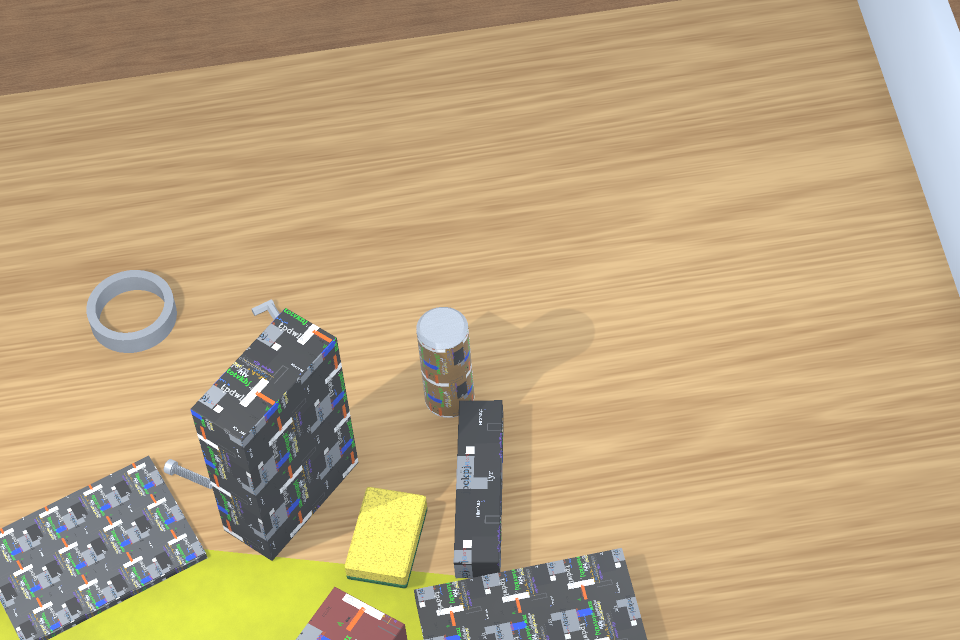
[request] I want to know how far the bolt at column 186, row 473 is from the camera. Use m.
[reply] 2.28m
[request] which is nearer, the spot at pixel column 144, row 274 or the box at column 277, row 433
[reply] The box at column 277, row 433
[request] In this picture, how far from the camera is the can at column 445, row 360? Use m.
[reply] 2.23m
[request] How big is the depth gap between the spot at pixel column 853, row 92 and the spot at pixel column 338, row 618? Use m.
[reply] 0.59m
[request] Find the distance between the spot at pixel column 720, row 138 and the camera. Use m.
[reply] 2.53m
[request] From the camera's point of view, is the spot at pixel column 99, row 300 more than 5m away?
[reply] No
[request] From the camera, how far is the spot at pixel column 594, row 583? Use m.
[reply] 2.17m
